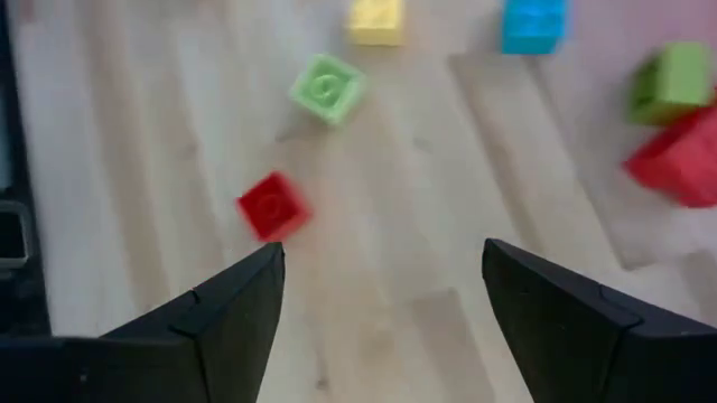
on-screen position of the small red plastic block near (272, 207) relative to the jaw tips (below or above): above
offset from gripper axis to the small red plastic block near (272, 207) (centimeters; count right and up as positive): [-6.0, -2.5]
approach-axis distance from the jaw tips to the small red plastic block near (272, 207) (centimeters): 10.3
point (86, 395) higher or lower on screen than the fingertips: lower
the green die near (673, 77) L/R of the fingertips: right
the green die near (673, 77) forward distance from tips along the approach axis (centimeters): 8.9
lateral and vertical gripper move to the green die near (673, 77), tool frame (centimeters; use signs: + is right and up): [14.3, 4.9]
